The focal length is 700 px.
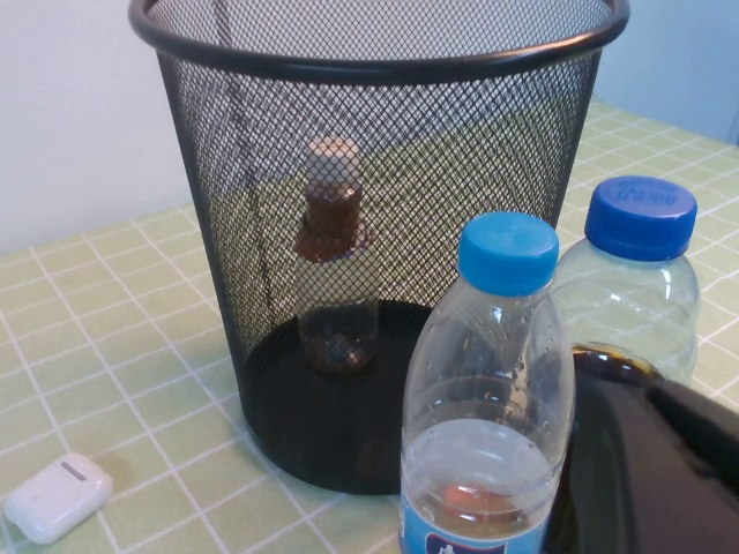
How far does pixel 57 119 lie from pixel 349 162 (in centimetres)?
45.4

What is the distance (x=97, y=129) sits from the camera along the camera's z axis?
2.176 feet

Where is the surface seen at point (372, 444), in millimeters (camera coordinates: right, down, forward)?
(4, 94, 414)

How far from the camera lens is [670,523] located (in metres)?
0.068

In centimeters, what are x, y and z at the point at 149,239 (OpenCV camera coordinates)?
(-21.0, -4.6, 68.3)

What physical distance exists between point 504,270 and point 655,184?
109mm

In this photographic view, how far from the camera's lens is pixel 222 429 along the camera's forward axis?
468mm

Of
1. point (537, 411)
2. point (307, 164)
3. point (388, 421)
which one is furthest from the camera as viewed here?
point (388, 421)

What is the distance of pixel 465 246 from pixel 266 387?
242 millimetres

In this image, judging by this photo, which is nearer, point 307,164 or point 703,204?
point 307,164

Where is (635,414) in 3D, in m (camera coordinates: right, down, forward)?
(0.037, 0.018, 0.096)

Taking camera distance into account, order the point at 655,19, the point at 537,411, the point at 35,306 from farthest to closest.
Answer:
the point at 655,19
the point at 35,306
the point at 537,411

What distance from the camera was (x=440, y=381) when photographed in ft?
0.817

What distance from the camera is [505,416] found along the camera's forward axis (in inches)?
9.60

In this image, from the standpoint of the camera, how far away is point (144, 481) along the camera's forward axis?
0.434 meters

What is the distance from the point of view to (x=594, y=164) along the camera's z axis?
79.9 cm

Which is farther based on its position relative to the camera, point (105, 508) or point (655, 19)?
point (655, 19)

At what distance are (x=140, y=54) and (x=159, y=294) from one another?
9.01 inches

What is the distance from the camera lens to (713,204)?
713 millimetres

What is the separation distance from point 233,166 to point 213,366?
24.0 cm

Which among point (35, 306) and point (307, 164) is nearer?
point (307, 164)

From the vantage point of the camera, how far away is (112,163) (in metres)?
0.688

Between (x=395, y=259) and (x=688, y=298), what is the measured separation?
0.126 metres
